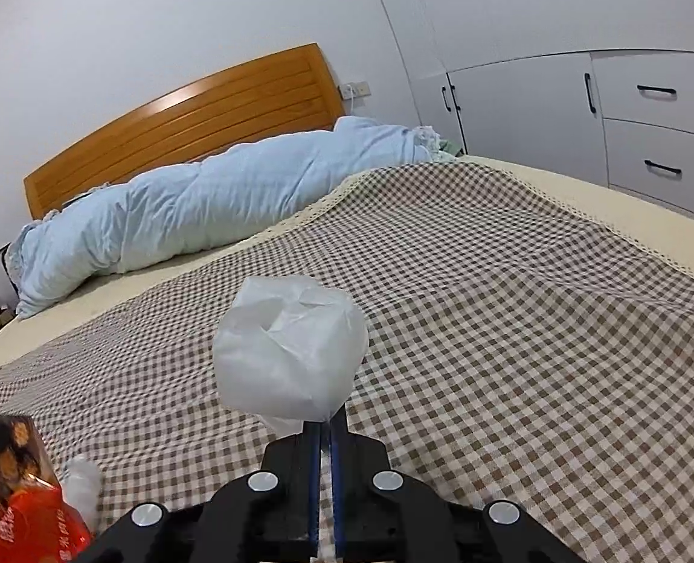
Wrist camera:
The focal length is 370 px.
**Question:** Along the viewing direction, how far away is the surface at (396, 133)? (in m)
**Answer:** 0.806 m

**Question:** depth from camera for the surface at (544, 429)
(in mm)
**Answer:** 199 mm

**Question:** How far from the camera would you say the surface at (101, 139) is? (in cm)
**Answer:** 149.8 cm

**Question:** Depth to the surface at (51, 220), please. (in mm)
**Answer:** 1024 mm

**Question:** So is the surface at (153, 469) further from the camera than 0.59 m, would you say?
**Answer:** No

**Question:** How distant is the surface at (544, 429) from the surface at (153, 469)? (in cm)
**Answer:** 29.8 cm

